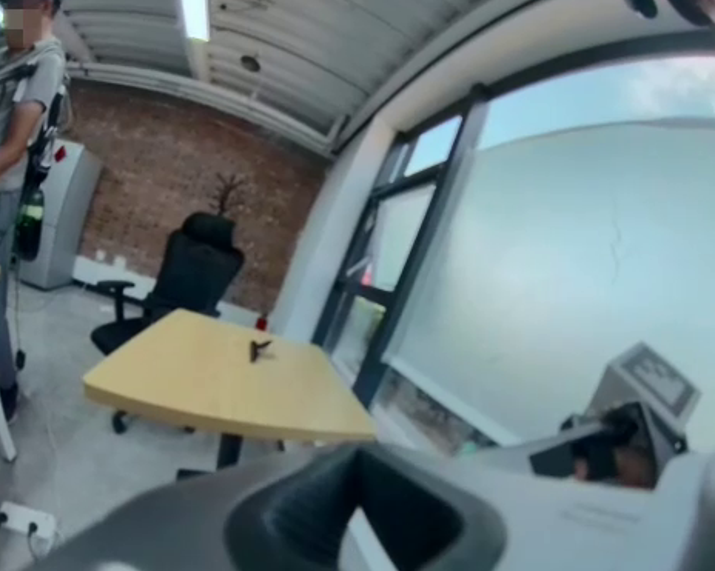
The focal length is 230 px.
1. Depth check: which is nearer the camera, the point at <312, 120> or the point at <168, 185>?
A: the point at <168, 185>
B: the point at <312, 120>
A
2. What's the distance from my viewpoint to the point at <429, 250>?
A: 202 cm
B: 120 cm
B
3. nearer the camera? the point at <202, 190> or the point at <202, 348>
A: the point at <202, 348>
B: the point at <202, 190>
A
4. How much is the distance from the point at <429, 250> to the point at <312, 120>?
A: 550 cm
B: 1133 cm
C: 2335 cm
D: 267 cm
D
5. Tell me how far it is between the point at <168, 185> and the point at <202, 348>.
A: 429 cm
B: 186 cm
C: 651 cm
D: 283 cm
D
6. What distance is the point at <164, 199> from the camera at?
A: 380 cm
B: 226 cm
B
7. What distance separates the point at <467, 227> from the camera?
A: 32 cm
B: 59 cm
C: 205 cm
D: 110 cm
D
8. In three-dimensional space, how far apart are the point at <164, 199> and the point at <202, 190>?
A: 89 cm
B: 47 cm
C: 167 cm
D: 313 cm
B
